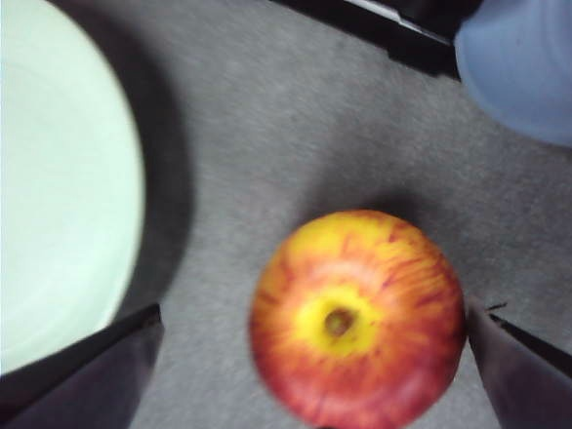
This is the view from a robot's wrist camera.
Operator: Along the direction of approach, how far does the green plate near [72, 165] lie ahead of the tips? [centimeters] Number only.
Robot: 7.6
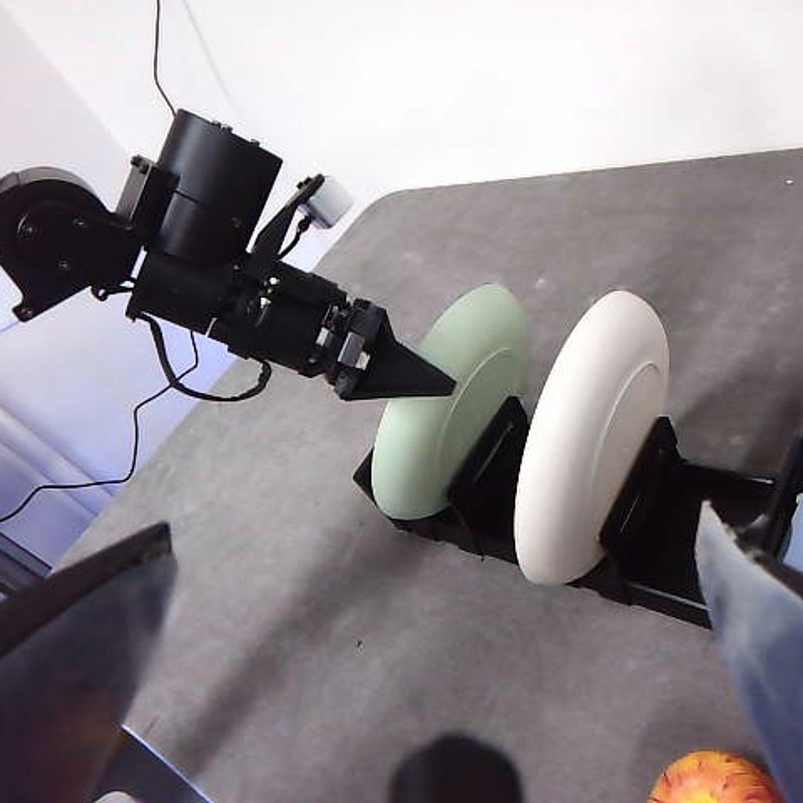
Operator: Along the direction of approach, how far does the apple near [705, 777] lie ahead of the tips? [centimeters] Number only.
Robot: 17.1
